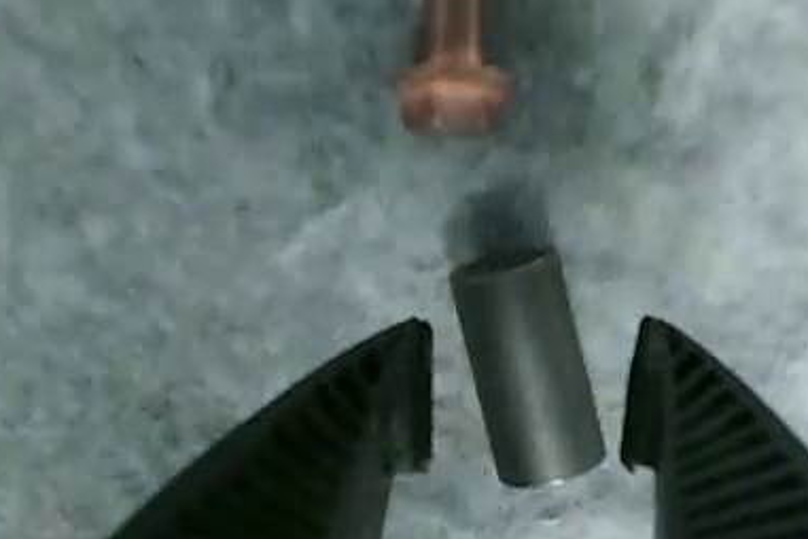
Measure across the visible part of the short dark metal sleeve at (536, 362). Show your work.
True size ≈ 1.6 cm
Opposite edges: (473, 379), (582, 351)
Size in the image = √((582 − 473)² + (379 − 351)²) = 113 px
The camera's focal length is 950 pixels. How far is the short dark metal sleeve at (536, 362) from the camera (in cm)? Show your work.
Depth = focal length × true size ÷ size in the image = 950 × 1.6 ÷ 113 = 13.5 cm
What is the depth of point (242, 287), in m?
0.153
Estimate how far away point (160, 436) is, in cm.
15.3
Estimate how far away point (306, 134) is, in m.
0.153
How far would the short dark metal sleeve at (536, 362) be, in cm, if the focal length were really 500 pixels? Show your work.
Depth = focal length × true size ÷ size in the image = 500 × 1.6 ÷ 113 = 7.1 cm
